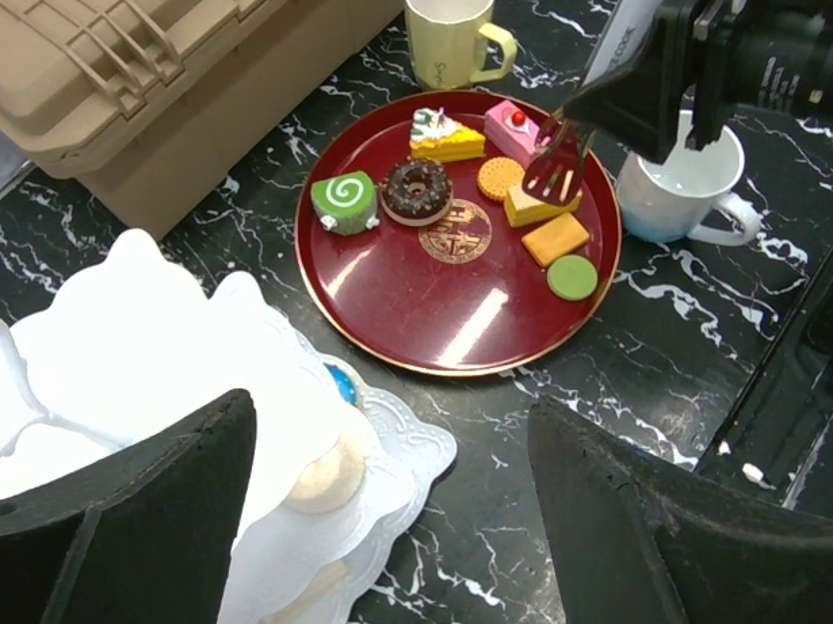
[request] Does the gripper move away from the chocolate donut seen at 419,186 when it travels right?
[reply] nope
[request] Which lateral direction decreases the gripper's distance from the dark red tray seen at 435,294?
[reply] right
[request] vertically in the picture, does the chocolate donut seen at 419,186 go down or up to reach the dark red tray seen at 435,294?
[reply] down
